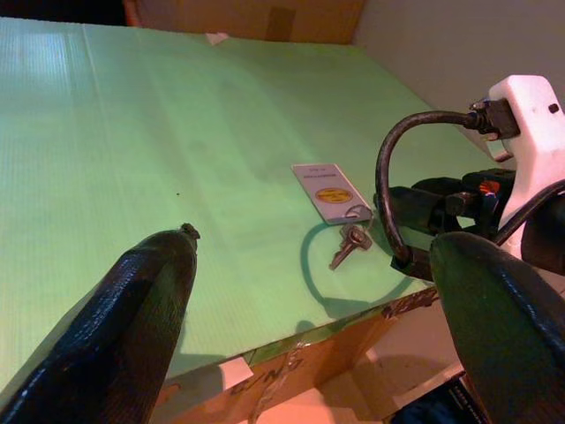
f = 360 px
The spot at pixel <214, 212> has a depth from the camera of two hundred ninety-three millimetres.
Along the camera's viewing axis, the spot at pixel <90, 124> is three hundred twenty-nine millimetres out.
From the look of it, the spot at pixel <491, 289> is seventy-four millimetres from the camera.
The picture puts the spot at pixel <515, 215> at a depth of one hundred ninety-five millimetres.
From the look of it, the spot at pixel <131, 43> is four hundred sixty millimetres from the camera.
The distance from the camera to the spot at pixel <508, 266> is seventy-four millimetres.
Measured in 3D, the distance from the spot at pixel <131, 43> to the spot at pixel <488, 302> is five hundred nineteen millimetres.
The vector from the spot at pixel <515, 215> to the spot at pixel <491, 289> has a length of one hundred forty-eight millimetres.
